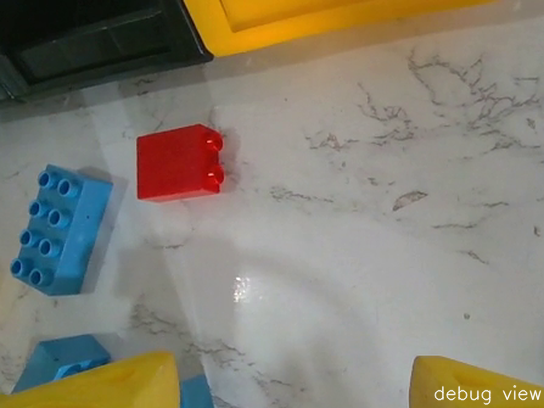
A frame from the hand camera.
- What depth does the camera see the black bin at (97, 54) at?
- About 227 millimeters.
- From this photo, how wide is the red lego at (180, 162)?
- About 42 millimeters.
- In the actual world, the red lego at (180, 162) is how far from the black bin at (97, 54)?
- About 66 millimeters.
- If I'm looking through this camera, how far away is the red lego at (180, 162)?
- About 226 millimeters.
